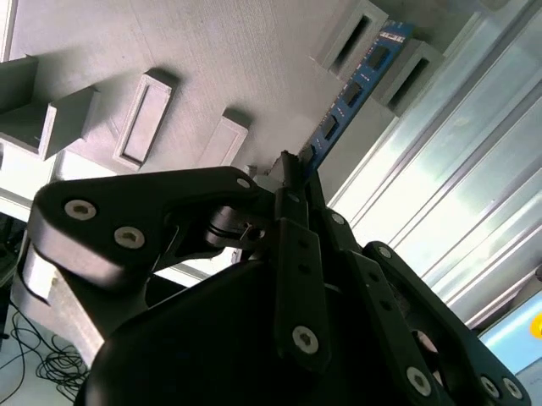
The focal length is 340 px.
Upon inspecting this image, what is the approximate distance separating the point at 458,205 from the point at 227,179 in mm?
194

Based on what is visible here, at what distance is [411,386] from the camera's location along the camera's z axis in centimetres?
6.4

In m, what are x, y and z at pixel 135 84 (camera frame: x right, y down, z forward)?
(-0.077, -0.066, 0.190)

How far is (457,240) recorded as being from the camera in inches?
9.92

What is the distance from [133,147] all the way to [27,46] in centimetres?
7.6

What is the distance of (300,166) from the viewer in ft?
0.502

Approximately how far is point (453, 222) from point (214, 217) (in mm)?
204

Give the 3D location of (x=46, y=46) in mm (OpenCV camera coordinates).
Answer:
(-123, -84, 182)

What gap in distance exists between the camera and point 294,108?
197 mm

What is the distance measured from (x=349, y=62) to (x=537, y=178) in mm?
163

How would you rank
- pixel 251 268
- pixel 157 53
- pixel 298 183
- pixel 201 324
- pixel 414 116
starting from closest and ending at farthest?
pixel 201 324, pixel 251 268, pixel 298 183, pixel 157 53, pixel 414 116

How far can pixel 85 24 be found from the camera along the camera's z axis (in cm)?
17.5

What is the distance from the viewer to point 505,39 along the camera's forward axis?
0.181 m

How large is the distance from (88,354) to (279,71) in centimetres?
16.4

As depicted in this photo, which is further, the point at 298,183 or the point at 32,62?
the point at 32,62

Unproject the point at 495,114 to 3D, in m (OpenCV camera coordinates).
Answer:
(0.138, -0.052, 0.203)

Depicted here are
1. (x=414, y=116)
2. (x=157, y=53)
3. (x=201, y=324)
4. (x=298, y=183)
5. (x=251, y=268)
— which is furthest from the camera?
(x=414, y=116)

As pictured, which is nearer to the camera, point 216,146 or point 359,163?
point 216,146

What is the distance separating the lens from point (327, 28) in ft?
0.576

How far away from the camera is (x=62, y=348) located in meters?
1.457

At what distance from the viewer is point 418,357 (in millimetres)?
74

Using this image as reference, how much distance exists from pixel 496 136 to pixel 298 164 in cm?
14.4

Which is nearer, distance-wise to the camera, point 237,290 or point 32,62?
point 237,290
